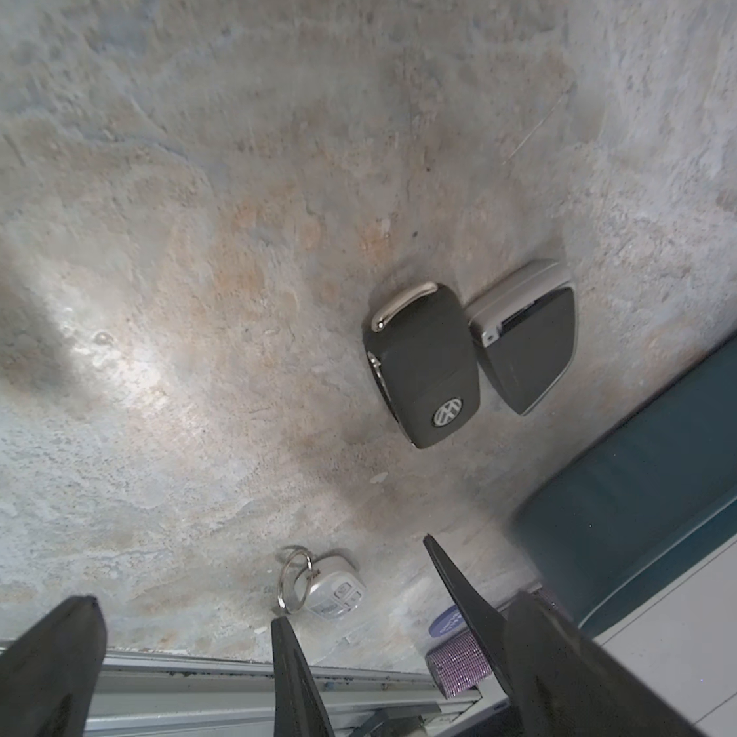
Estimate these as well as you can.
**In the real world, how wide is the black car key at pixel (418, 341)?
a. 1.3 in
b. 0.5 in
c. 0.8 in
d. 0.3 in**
a

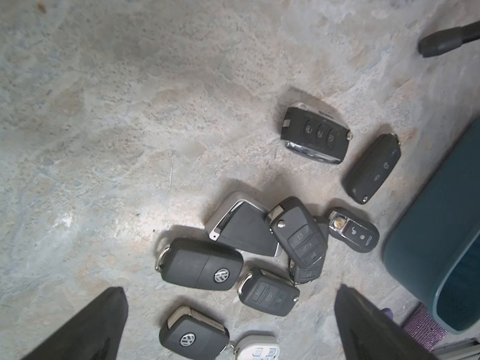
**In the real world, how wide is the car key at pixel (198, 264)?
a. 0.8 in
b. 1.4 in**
b

